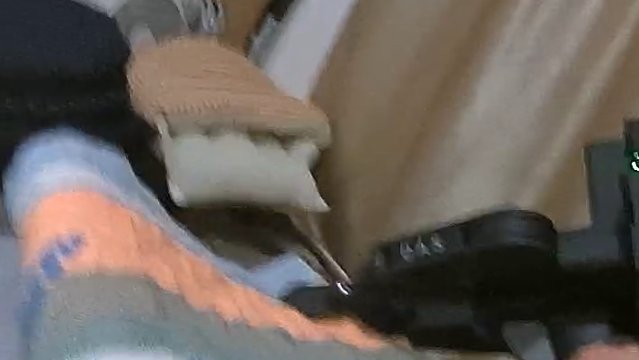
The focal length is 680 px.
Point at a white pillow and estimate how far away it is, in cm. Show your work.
Position in the image: (208, 166)
Edge pixels: (242, 205), (246, 134)
Size in the image = sqrt((246 - 242)^2 + (205 - 134)^2) = 71 px
Real size: about 13.5 cm
Distance = focal length * real size / size in the image = 680 * 13.5 / 71 = 129.3 cm
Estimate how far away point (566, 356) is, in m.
0.286
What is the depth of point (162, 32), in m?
1.543
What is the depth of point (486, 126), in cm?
112.8
